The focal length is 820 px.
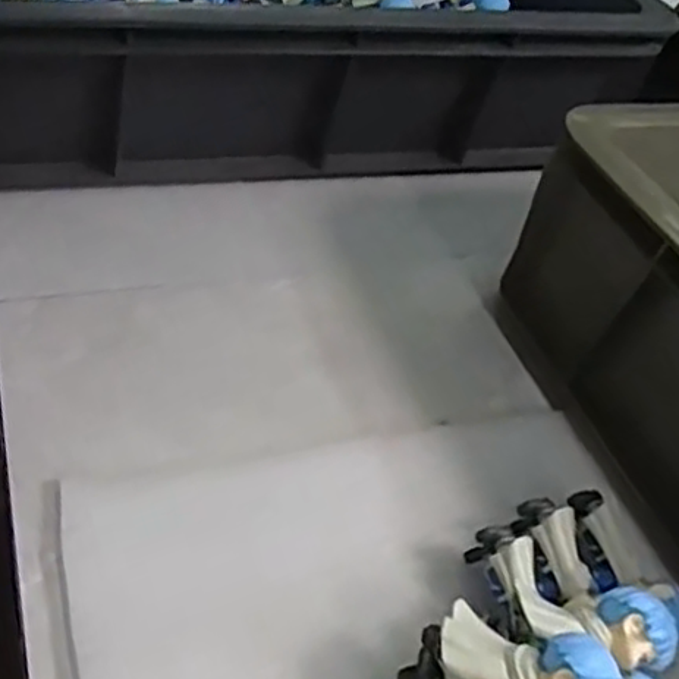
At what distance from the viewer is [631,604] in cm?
33.0

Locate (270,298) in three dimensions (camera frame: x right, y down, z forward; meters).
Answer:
(-0.039, -0.024, 0.460)

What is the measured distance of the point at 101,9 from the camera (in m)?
0.38

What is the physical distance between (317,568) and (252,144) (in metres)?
0.26

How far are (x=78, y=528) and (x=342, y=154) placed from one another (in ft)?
0.98

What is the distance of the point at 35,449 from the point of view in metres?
0.36

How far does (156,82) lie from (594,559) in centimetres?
31.6

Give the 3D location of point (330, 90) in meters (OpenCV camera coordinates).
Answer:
(-0.005, -0.150, 0.482)

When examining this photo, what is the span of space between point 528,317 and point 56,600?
28.7 centimetres

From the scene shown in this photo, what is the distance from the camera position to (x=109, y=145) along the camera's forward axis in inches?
18.31

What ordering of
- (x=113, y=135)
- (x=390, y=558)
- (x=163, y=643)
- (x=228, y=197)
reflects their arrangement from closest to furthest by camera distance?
(x=163, y=643) → (x=390, y=558) → (x=113, y=135) → (x=228, y=197)

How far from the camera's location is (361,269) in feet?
1.63

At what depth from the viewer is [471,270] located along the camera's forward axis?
20.70 inches

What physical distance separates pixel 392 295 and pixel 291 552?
17.7cm

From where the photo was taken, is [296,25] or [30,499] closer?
[30,499]

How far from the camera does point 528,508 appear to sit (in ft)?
1.25

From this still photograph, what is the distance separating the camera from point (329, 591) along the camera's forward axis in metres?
0.36

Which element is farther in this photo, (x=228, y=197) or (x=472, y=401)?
(x=228, y=197)

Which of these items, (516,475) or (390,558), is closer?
(390,558)

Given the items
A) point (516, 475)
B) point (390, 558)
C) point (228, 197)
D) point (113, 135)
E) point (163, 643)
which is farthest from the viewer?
point (228, 197)

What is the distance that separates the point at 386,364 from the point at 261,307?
0.07 meters

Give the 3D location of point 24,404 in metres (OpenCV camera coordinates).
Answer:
(-0.148, 0.031, 0.374)

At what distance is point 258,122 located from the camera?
0.49 meters
